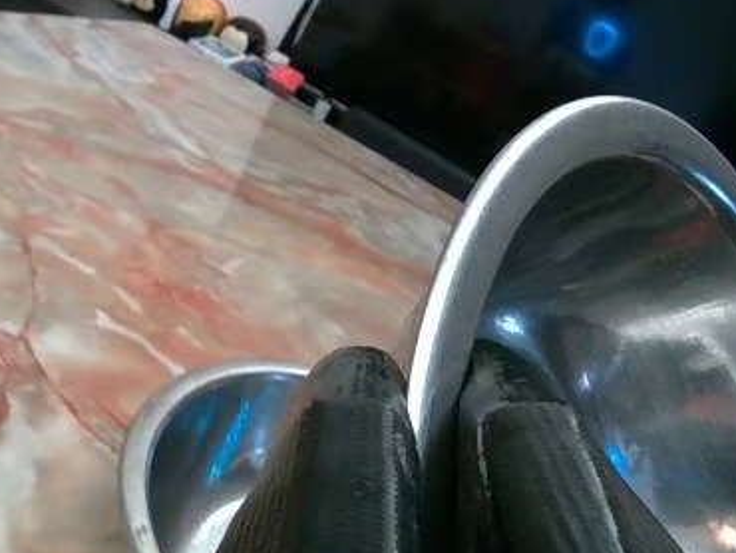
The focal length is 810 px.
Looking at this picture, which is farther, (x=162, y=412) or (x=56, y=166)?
(x=56, y=166)

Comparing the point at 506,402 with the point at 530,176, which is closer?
the point at 506,402

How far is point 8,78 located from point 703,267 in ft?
1.846

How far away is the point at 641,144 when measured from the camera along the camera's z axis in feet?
0.427

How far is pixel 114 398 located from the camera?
32.9 centimetres

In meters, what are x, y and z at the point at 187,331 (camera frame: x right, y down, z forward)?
(-0.091, 0.028, 0.406)

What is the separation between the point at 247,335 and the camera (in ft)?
1.426

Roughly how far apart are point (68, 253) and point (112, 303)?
43 mm

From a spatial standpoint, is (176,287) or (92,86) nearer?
(176,287)

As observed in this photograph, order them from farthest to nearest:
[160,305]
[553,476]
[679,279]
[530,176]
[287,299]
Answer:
[287,299], [160,305], [679,279], [530,176], [553,476]

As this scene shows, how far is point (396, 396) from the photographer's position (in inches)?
3.00

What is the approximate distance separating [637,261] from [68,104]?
21.61 inches

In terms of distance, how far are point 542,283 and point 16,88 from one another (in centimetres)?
53.8

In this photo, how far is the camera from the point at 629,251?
0.158 meters

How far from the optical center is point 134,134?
0.627m

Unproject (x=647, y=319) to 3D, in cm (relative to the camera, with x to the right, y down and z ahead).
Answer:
(5.8, 0.9, 16.9)

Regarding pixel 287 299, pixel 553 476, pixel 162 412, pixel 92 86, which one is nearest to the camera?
pixel 553 476

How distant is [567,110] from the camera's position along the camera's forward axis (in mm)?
115

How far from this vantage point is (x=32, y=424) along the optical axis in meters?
0.293

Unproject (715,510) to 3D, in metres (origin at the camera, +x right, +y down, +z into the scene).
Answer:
(0.076, 0.051, 0.174)

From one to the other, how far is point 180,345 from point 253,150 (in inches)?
15.39

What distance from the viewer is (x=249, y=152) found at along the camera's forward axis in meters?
0.738
